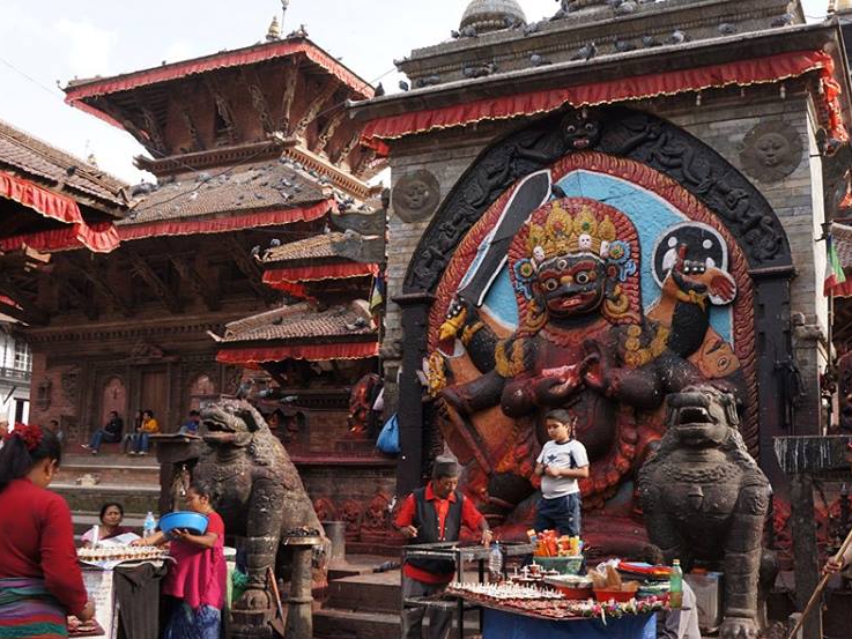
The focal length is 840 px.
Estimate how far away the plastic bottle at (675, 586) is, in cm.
537.5
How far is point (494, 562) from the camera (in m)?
6.129
